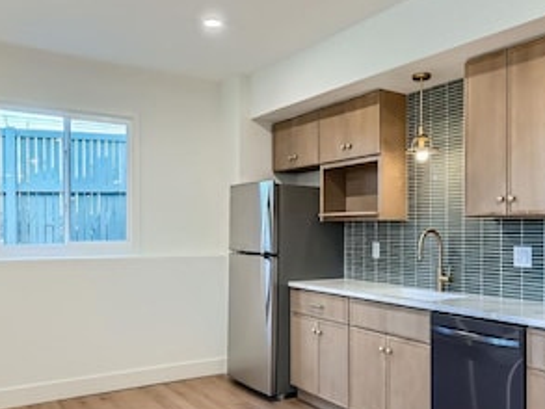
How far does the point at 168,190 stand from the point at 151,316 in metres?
1.08

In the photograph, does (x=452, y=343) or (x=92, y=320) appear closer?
(x=452, y=343)

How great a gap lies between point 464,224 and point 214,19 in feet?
6.68

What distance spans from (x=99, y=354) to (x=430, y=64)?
3199 millimetres

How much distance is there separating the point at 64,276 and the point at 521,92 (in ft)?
10.9

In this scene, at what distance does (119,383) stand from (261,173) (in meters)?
2.10

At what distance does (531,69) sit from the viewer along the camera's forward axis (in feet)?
8.88

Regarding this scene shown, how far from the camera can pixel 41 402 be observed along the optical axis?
395 centimetres

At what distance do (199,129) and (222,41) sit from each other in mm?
1125

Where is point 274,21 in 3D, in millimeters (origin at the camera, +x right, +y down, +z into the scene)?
(13, -1158, 3488)

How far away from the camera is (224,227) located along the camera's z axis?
16.2ft

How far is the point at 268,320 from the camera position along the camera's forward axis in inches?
161

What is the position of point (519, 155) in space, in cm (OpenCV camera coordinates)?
(126, -25, 275)

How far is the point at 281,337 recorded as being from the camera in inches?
160

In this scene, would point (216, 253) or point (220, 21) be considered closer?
point (220, 21)

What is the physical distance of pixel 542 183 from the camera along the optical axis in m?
2.65

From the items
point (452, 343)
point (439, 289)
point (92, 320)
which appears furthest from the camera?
point (92, 320)

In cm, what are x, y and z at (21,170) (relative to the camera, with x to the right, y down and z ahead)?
(-188, -25, 408)

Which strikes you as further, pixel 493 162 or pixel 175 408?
pixel 175 408

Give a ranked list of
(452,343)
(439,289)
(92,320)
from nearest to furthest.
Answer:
(452,343) → (439,289) → (92,320)

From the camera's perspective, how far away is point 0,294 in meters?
3.84

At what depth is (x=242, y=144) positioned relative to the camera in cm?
467

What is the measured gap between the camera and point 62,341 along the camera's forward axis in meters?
4.07
